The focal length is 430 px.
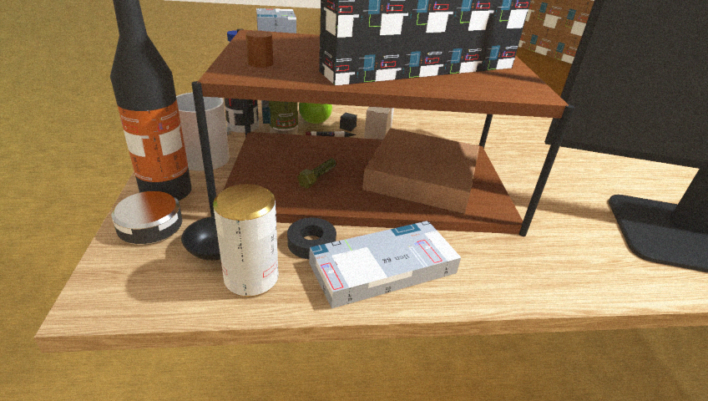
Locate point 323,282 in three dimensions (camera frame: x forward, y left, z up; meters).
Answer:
(0.525, 0.037, -0.099)

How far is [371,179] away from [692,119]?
443 millimetres

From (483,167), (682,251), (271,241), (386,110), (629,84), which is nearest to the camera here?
(271,241)

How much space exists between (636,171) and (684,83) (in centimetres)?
32.6

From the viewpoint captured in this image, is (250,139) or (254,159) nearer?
(254,159)

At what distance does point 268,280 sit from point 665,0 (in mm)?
578

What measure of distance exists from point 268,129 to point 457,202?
42.9cm

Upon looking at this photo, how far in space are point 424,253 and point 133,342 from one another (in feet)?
1.16

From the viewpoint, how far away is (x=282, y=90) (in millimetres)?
525

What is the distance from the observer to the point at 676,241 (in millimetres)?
653

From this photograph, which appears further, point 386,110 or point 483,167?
point 386,110

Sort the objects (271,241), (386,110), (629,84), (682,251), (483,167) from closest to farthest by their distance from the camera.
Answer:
1. (271,241)
2. (629,84)
3. (682,251)
4. (483,167)
5. (386,110)

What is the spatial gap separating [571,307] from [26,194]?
6.233 feet

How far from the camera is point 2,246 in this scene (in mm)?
1423

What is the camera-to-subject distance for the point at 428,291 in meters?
0.55

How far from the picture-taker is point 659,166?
87.2 centimetres

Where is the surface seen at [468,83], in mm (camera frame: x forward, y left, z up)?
(585, -154, 158)

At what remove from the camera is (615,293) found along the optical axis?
566 mm

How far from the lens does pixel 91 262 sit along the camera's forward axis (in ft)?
1.79

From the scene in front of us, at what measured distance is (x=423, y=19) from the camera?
0.55 m

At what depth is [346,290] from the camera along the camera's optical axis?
504 millimetres

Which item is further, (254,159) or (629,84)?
(254,159)

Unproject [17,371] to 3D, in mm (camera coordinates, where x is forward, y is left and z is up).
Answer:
(1073, 829, -421)
